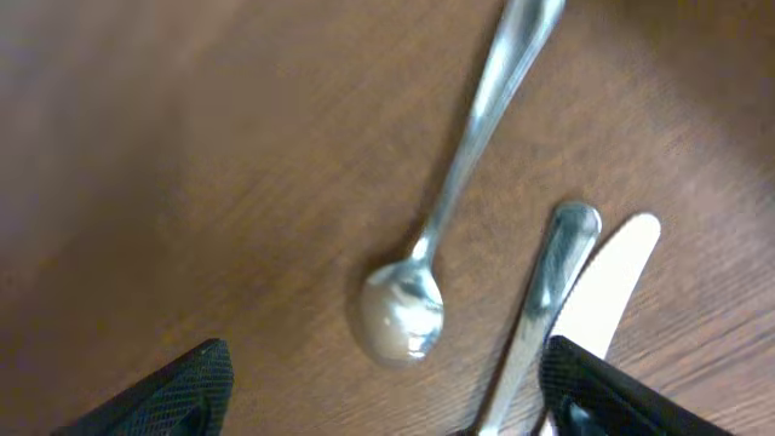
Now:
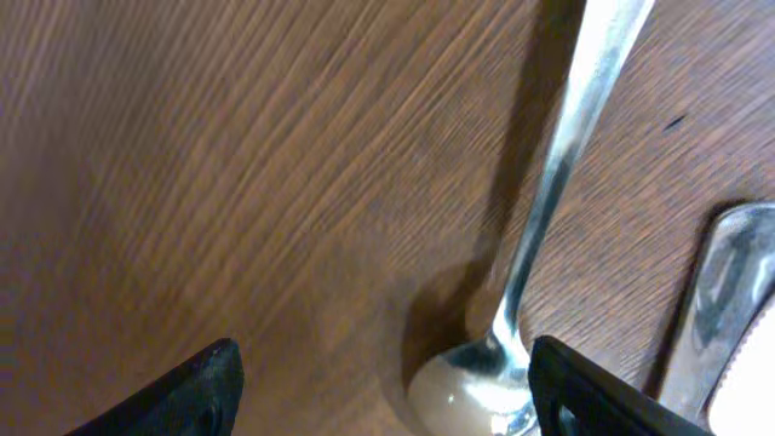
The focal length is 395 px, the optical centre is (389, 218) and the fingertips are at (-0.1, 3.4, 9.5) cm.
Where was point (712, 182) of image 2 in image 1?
[554, 189]
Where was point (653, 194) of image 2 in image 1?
[522, 191]
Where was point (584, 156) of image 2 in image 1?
[484, 160]
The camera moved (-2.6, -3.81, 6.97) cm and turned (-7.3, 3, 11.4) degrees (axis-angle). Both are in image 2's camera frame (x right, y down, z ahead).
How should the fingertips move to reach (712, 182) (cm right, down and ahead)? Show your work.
In image 1: (554, 189)
Lens distortion: small
Corrected for the turn = (554, 189) rotated by (7.3, -3, -11.4) degrees = (520, 109)
Parallax in x = 520 − 712 = -192 px
Pixels from centre = 520 − 389 = 131 px
Depth = (focal length × move right − pixels from centre × move ahead) / parallax = (395 × (-2.6) − 131 × 6.97) / (-192) = (-1027 − 913.07) / (-192) = -1940.07 / (-192) = 10.1 cm
Right of the camera ≈ 8.4 cm
Down from the camera ≈ -1.0 cm
Offset = (right, down, depth) − fingertips = (8.4, -1.0, 10.1) − (-0.1, 3.4, 9.5) = (8.5, -4.4, 0.6) cm
Would the fingertips close on that exact spot? no
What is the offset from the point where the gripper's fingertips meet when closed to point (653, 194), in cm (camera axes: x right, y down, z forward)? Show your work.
In image 1: (522, 191)
Lens distortion: small
Corrected for the turn = (522, 191) rotated by (7.3, -3, -11.4) degrees = (489, 117)
Parallax in x = 489 − 653 = -164 px
Pixels from centre = 489 − 389 = 100 px
Depth = (focal length × move right − pixels from centre × move ahead) / parallax = (395 × (-2.6) − 100 × 6.97) / (-164) = (-1027 − 697) / (-164) = -1724 / (-164) = 10.5 cm
Right of the camera = (x − centre x) × depth / focal length = (653 − 389) × 10.5 / 395 = 7.0 cm
Down from the camera = (y − centre y) × depth / focal length = (194 − 218) × 10.5 / 395 = -0.6 cm
Offset = (right, down, depth) − fingertips = (7.0, -0.6, 10.5) − (-0.1, 3.4, 9.5) = (7.1, -4.0, 1.0) cm
Would the fingertips close on that exact spot? no
